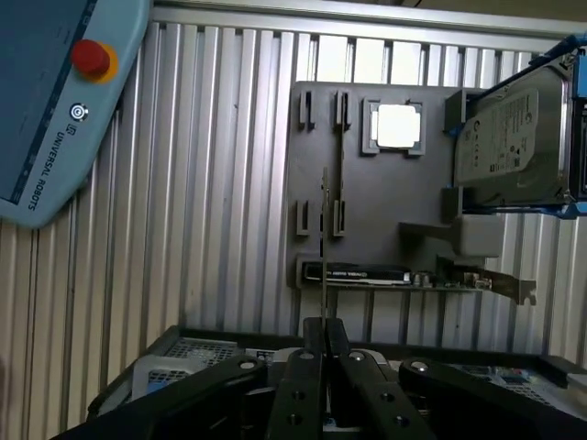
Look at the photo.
Report the depth value at the spot at x=142, y=351. Reply in plain English.
Looking through the camera, the spot at x=142, y=351 is about 38.0 centimetres away.

dist the spot at x=541, y=383 to the spot at x=36, y=149? Reply in plain English.
Straight-line distance, the spot at x=541, y=383 to the spot at x=36, y=149: 53.3 centimetres.

Can you measure the spot at x=169, y=60 to the spot at x=41, y=184? Reply in plain English.
The real-world distance between the spot at x=169, y=60 and the spot at x=41, y=184 is approximately 17.8 centimetres.

Please compute the straight-line distance between the spot at x=51, y=257 and the spot at x=394, y=37. Reply in plain English.
The distance of the spot at x=51, y=257 from the spot at x=394, y=37 is about 43.3 centimetres.

Guess how far the spot at x=41, y=184 is from the lens. Reply in plain English.
From where the picture was taken, the spot at x=41, y=184 is about 34.2 centimetres away.

the depth at the spot at x=541, y=383? Reply in plain English.
The estimated depth of the spot at x=541, y=383 from the camera is 34.2 centimetres.

How far from the camera would you say the spot at x=394, y=37 is? Reply in plain English.
The range from the camera to the spot at x=394, y=37 is 38.2 centimetres.

What's the range from the camera to the spot at x=51, y=257? Reply in plain English.
The distance from the camera to the spot at x=51, y=257 comes out to 37.9 centimetres.

